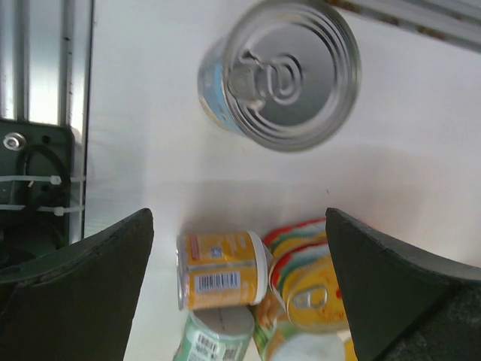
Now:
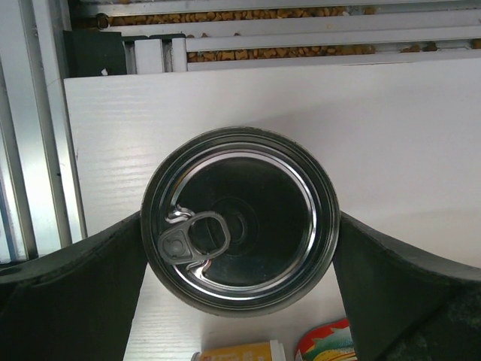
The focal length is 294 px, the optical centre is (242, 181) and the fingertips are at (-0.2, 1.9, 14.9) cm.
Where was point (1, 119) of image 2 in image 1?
out of view
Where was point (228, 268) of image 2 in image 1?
[273, 107]
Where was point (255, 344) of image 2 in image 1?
[233, 232]
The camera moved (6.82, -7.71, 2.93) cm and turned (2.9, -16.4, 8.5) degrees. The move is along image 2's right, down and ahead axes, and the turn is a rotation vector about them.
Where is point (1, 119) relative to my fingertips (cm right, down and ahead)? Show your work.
In image 1: out of view, so can't triangulate
Estimated depth ≈ 22.0 cm
Right of the camera ≈ -18.4 cm
Down from the camera ≈ -4.7 cm
Offset = (right, down, depth) − fingertips = (-18.4, -4.7, 22.0) − (-0.2, 1.9, 14.9) = (-18.2, -6.6, 7.1) cm
Between the fingers? no
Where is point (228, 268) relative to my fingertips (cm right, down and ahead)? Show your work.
In image 1: (273, 107)
Lens distortion: small
Without the rotation = (273, 107) rotated by (-2.9, 16.4, -8.5) degrees = (351, 108)
Parallax in y = 108 − 268 = -160 px
Pixels from centre = 108 − 181 = -73 px
Depth = (focal length × move down − pixels from centre × move ahead) ÷ parallax = (294 × (-7.71) − (-73) × 2.93) ÷ (-160) = (-2266.74 − (-213.89)) ÷ (-160) = -2052.85 ÷ (-160) = 12.8 cm
Right of the camera = (x − centre x) × depth ÷ focal length = (228 − 242) × 12.8 ÷ 294 = -0.6 cm
Down from the camera = (y − centre y) × depth ÷ focal length = (268 − 181) × 12.8 ÷ 294 = 3.8 cm
Offset = (right, down, depth) − fingertips = (-0.6, 3.8, 12.8) − (-0.2, 1.9, 14.9) = (-0.4, 1.9, -2.1) cm
Between the fingers? maybe
